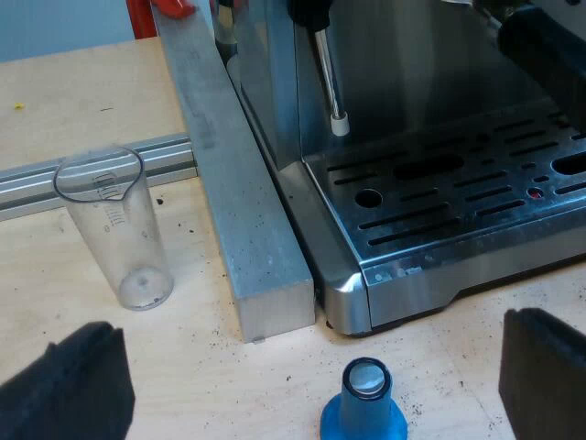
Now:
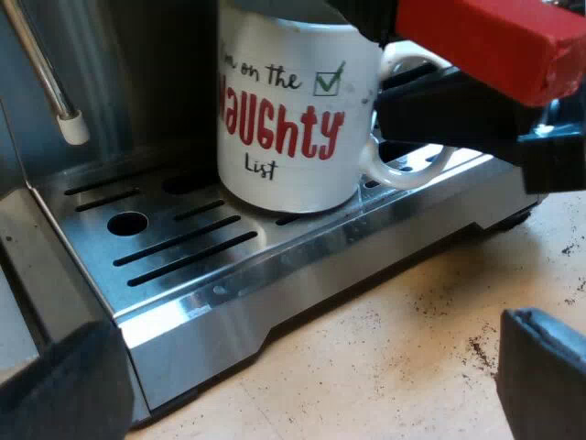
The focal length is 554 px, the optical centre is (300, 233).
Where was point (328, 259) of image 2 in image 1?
[513, 248]
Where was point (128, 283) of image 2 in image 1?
[368, 242]
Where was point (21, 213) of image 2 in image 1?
[298, 179]
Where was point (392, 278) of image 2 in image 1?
[564, 267]
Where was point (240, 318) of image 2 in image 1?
[440, 279]
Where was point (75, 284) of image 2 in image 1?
[334, 237]
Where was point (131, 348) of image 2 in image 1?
[368, 286]
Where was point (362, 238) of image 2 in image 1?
[545, 235]
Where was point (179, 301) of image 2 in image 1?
[401, 260]
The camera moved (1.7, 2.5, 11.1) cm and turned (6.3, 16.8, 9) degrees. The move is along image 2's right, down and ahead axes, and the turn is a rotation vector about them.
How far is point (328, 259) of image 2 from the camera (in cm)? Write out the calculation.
In image 1: (513, 248)
Lens distortion: small
With the camera's turn undone = (513, 248) rotated by (-6.3, -16.8, -9) degrees = (347, 287)
Parallax in y = 287 - 259 = 28 px
Pixels from centre = 287 - 233 = 54 px
Depth = (focal length × move down - pixels from centre × move ahead) / parallax = (554 × 2.5 - 54 × 11.1) / 28 = (1385 - 599.4) / 28 = 785.6 / 28 = 28.1 cm
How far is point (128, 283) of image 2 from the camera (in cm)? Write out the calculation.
In image 1: (368, 242)
Lens distortion: small
With the camera's turn undone = (368, 242) rotated by (-6.3, -16.8, -9) degrees = (210, 306)
Parallax in x = 210 - 128 = 82 px
Pixels from centre = 210 - 300 = -90 px
Depth = (focal length × move right - pixels from centre × move ahead) / parallax = (554 × 1.7 - (-90) × 11.1) / 82 = (941.8 - (-999)) / 82 = 1940.8 / 82 = 23.7 cm
